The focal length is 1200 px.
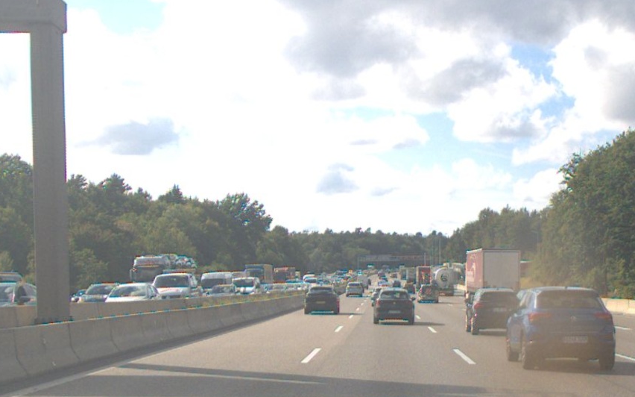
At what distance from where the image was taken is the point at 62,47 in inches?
1027

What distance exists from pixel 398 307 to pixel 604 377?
1139 inches

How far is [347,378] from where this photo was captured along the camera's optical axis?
2021 centimetres

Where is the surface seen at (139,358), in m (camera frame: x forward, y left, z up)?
(26.15, 3.82, -3.29)

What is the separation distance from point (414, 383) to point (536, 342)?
10.9 feet

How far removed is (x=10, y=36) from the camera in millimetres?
26479

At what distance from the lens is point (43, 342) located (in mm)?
21738

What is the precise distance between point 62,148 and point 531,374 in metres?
10.9

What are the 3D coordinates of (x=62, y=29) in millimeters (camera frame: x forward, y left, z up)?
(26010, 5312, 3348)

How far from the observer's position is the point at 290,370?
22552 mm

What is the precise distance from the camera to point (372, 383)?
764 inches

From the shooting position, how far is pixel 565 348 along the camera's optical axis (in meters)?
21.1

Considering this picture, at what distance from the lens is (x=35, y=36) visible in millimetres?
25499

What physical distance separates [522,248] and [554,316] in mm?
57380

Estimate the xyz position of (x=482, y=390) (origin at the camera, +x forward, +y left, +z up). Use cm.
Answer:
(1804, -251, -278)

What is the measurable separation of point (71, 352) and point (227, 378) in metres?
4.35

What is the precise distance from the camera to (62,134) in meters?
25.8
